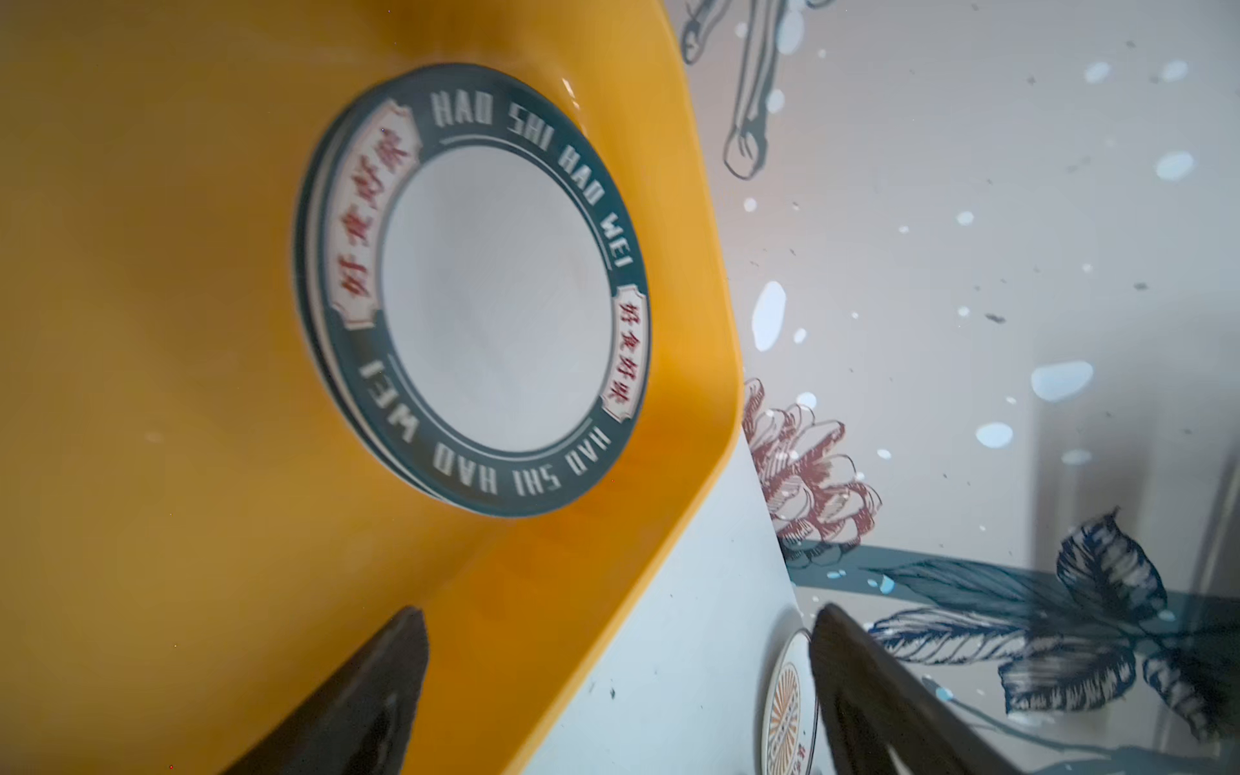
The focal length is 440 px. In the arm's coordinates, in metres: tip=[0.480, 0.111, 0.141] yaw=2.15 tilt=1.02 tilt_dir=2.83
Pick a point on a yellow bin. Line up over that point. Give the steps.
Yellow bin: pixel (217, 544)
Where the gripper would land: (366, 540)
Gap right in the picture ≈ -0.042 m
Gap up in the picture ≈ 0.006 m
Picture right, in the arm's axes = (cos(yaw), sin(yaw)) = (cos(2.15), sin(2.15)) = (-0.547, 0.837)
Picture up, in the arm's axes = (-sin(yaw), cos(yaw)) = (-0.837, -0.547)
Move = gap right × picture right + gap up × picture up = -0.042 × (-0.547, 0.837) + 0.006 × (-0.837, -0.547) = (0.018, -0.038) m
Target = tip + move = (0.480, 0.111) + (0.018, -0.038) = (0.498, 0.073) m
Length of the move = √(0.018² + (-0.038)²) = 0.042 m
Already lined up (within 0.02 m)? 0.042 ≥ 0.02, so no
